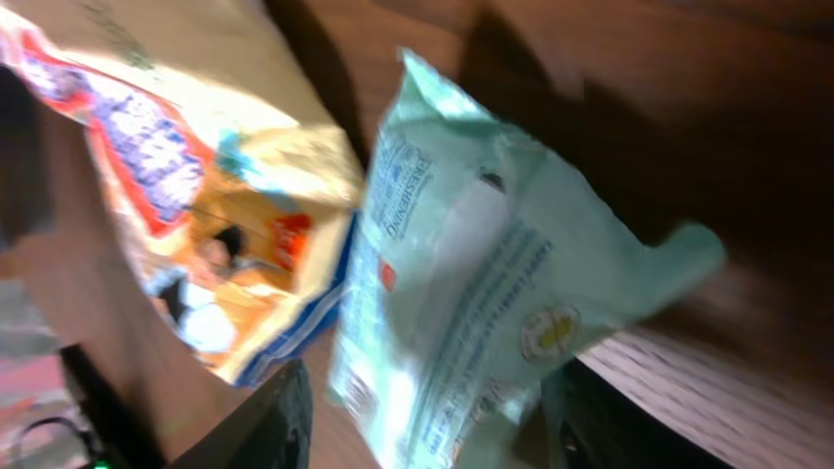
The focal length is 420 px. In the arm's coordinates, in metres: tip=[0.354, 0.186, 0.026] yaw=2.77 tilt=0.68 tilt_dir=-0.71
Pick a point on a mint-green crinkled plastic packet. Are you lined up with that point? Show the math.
Mint-green crinkled plastic packet: at (502, 272)
Spot straight below the gripper: (421, 381)
Error right in the picture ≈ 0.018 m
Error up in the picture ≈ 0.029 m
Picture right, in the arm's axes = (cos(yaw), sin(yaw)) = (cos(2.77), sin(2.77)) = (-0.932, 0.363)
Picture up, in the arm's axes = (-sin(yaw), cos(yaw)) = (-0.363, -0.932)
Move = error right × picture right + error up × picture up = 0.018 × (-0.932, 0.363) + 0.029 × (-0.363, -0.932) = (-0.027, -0.020) m
Target = tip + move = (0.354, 0.186) + (-0.027, -0.020) = (0.327, 0.166) m
Distance to move = √((-0.027)² + (-0.020)²) = 0.034 m
Lined up (within 0.02 m)? 0.034 ≥ 0.02, so no
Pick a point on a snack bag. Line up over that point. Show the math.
Snack bag: at (230, 176)
Spot straight below the gripper: (421, 381)
Error right in the picture ≈ -0.076 m
Error up in the picture ≈ 0.043 m
Picture right, in the arm's axes = (cos(yaw), sin(yaw)) = (cos(2.77), sin(2.77)) = (-0.932, 0.363)
Picture up, in the arm's axes = (-sin(yaw), cos(yaw)) = (-0.363, -0.932)
Move = error right × picture right + error up × picture up = -0.076 × (-0.932, 0.363) + 0.043 × (-0.363, -0.932) = (0.055, -0.068) m
Target = tip + move = (0.354, 0.186) + (0.055, -0.068) = (0.409, 0.118) m
Distance to move = √(0.055² + (-0.068)²) = 0.087 m
Lined up already (within 0.02 m)? 0.087 ≥ 0.02, so no
